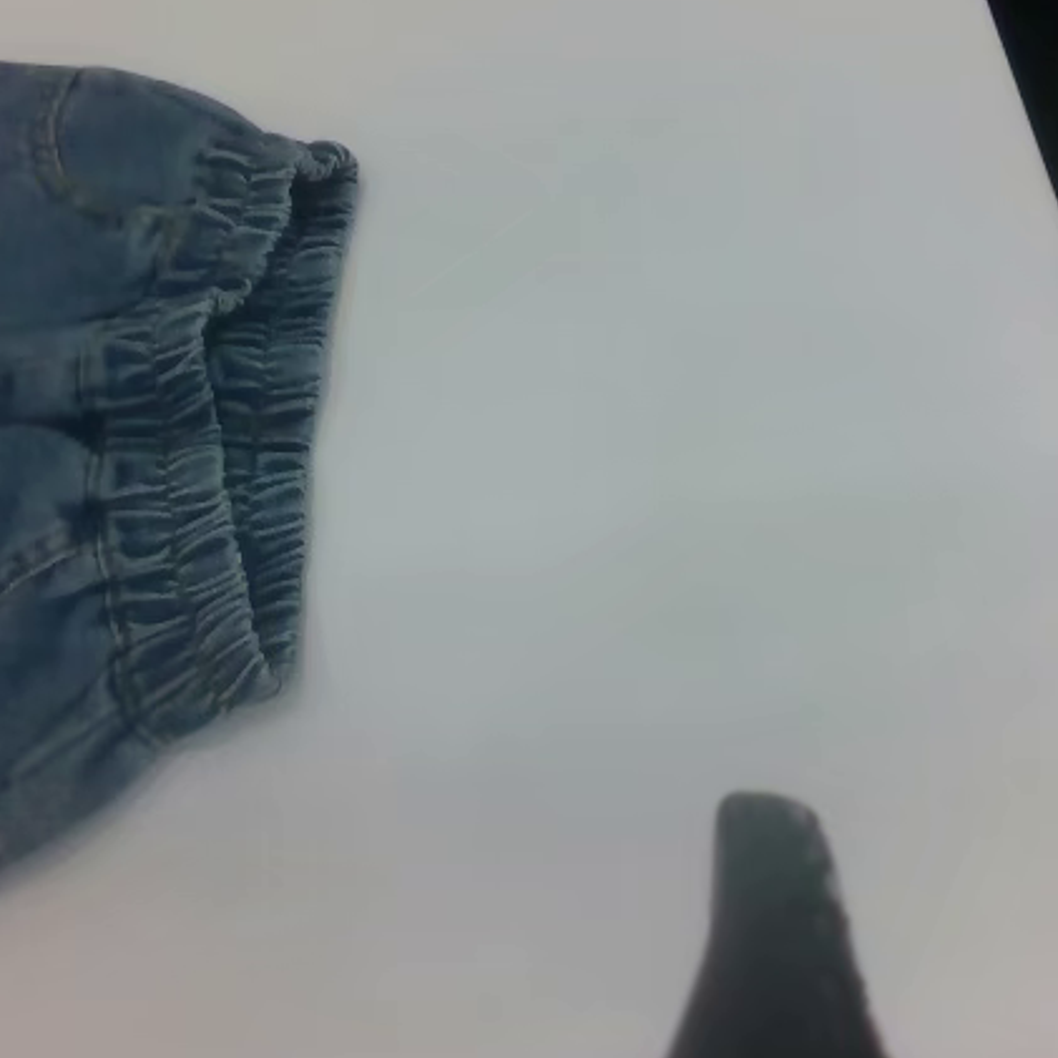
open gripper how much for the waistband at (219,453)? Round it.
0.07 meters wide.

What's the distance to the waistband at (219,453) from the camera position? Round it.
It's about 0.49 meters away.

